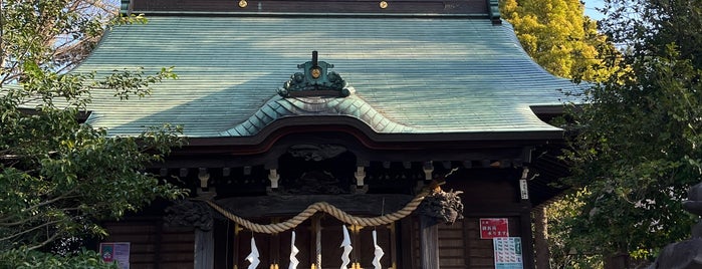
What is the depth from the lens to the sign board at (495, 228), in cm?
829.7
